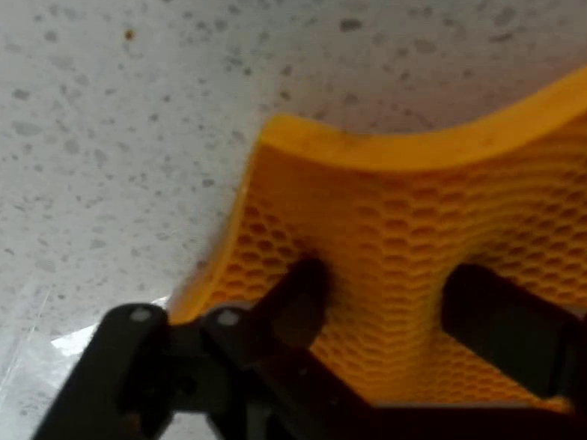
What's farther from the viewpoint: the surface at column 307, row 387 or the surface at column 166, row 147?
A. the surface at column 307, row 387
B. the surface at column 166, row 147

B. the surface at column 166, row 147

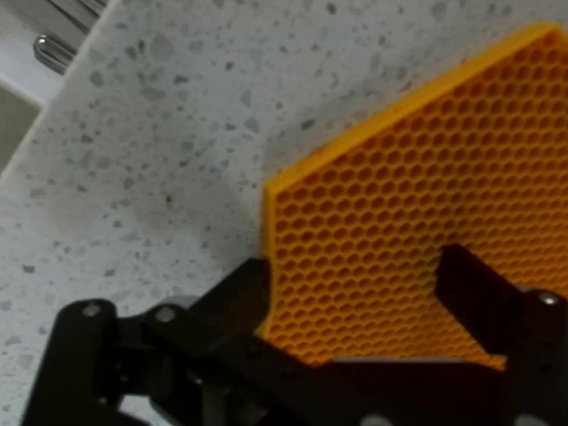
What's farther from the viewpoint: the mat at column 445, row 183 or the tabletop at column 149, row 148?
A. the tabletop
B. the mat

B. the mat

